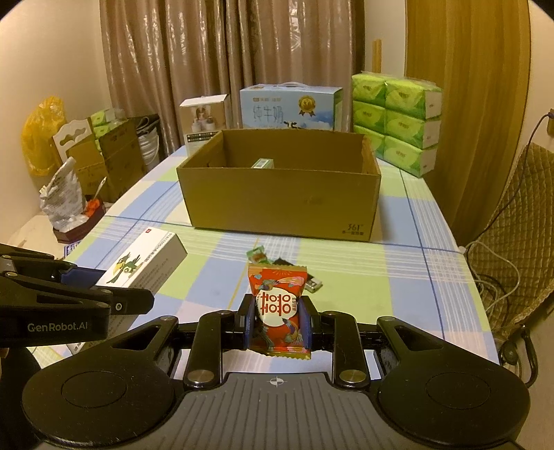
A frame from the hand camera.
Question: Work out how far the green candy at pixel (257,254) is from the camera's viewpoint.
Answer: Estimated at 40.5 cm.

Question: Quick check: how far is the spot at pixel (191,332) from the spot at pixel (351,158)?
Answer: My estimate is 54.1 cm.

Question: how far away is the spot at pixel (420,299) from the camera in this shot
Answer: 32.9 cm.

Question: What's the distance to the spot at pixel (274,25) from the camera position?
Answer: 113.1 cm or so.

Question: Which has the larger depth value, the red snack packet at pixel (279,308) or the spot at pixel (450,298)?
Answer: The spot at pixel (450,298) is deeper.

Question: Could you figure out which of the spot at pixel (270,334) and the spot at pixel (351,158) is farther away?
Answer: The spot at pixel (351,158).

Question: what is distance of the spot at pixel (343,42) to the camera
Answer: Somewhere near 112.1 cm.

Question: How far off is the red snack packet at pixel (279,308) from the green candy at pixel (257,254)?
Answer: I get 27.1 cm.

